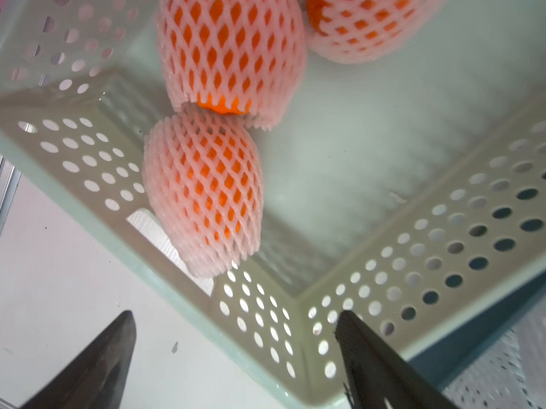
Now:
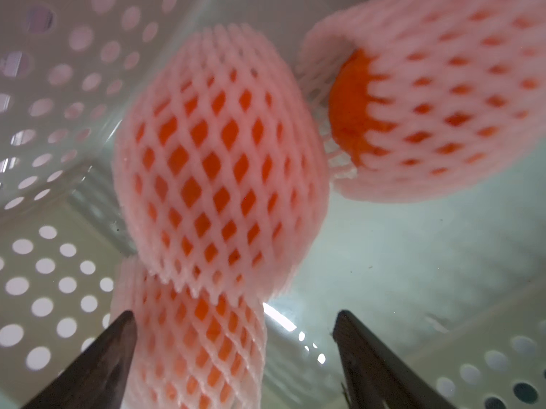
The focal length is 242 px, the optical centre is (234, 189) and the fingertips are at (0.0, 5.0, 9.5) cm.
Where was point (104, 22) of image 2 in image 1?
out of view
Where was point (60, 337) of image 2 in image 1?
[104, 181]
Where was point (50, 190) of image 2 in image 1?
[88, 87]
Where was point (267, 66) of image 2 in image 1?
out of view
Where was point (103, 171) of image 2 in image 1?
[129, 79]
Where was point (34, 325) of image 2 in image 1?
[86, 169]
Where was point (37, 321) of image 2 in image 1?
[87, 168]
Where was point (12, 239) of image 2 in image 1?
[62, 116]
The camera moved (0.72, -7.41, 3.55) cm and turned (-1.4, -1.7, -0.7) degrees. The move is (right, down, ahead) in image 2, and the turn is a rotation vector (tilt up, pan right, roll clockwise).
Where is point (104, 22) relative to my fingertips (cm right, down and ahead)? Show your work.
Match in image 1: out of view, so can't triangulate
Depth ≈ 8.4 cm
Right of the camera ≈ -4.6 cm
Down from the camera ≈ -5.4 cm
From the fingertips = (right, down, depth) - fingertips = (-4.6, -5.4, 8.4) - (0.0, 5.0, 9.5) = (-4.6, -10.4, -1.1) cm
Between the fingers? no
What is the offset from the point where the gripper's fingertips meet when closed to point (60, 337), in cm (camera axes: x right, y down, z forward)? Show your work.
Match in image 1: (104, 181)
Lens distortion: small
Without the rotation = (104, 181) rotated by (1.4, 1.7, 0.7) degrees = (113, 174)
Shift in y = 174 - 337 = -163 px
Pixels from centre = 174 - 189 = -15 px
Depth = (focal length × move down - pixels from centre × move ahead) / shift = (242 × (-7.41) - (-15) × 3.55) / (-163) = (-1793.22 - (-53.25)) / (-163) = -1739.97 / (-163) = 10.7 cm
Right of the camera ≈ -7.8 cm
Down from the camera ≈ 6.1 cm
From the fingertips = (right, down, depth) - fingertips = (-7.8, 6.1, 10.7) - (0.0, 5.0, 9.5) = (-7.8, 1.1, 1.2) cm
Between the fingers? no
